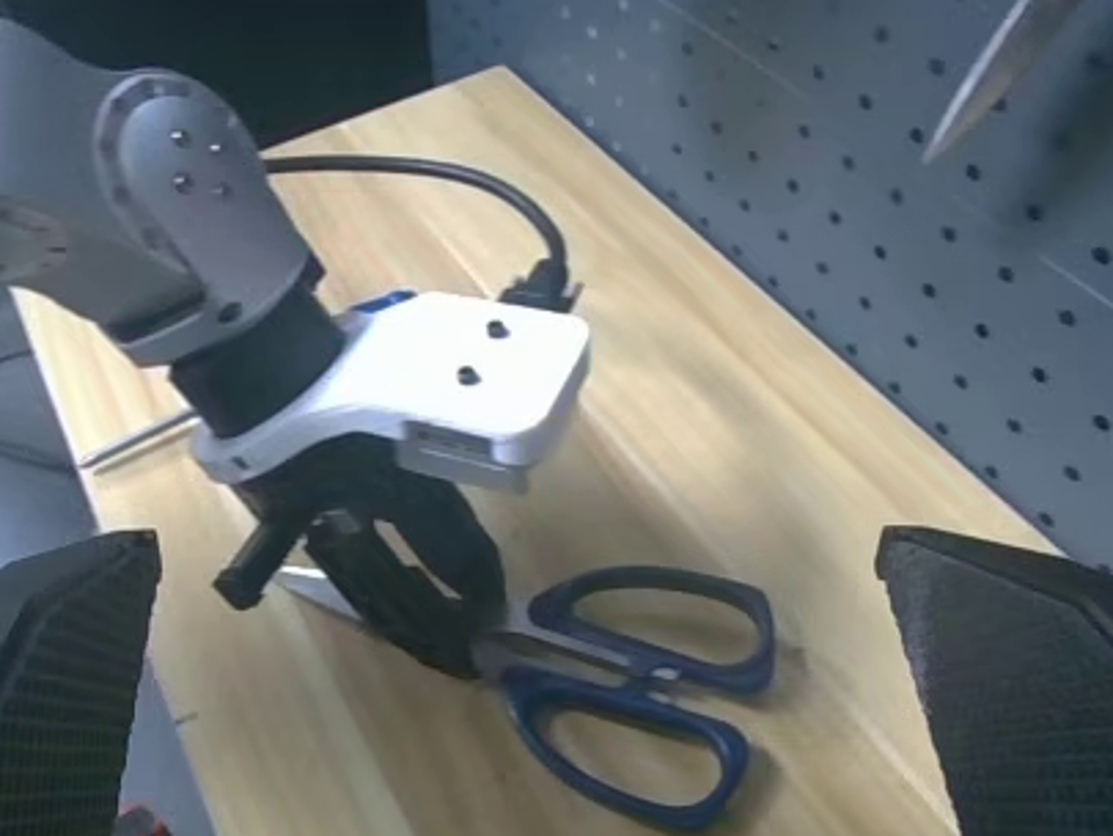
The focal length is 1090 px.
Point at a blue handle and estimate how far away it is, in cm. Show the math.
Location: (537, 691)
Edges: (504, 691), (732, 794)
Apparent size = sqrt((732 - 504)^2 + (794 - 691)^2) = 250 px
Real size ≈ 7.5 cm
Depth = focal length * real size / apparent size = 1090 * 7.5 / 250 = 32.7 cm
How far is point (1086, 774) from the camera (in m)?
0.07
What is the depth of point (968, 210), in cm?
34.0
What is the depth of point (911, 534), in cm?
10.2
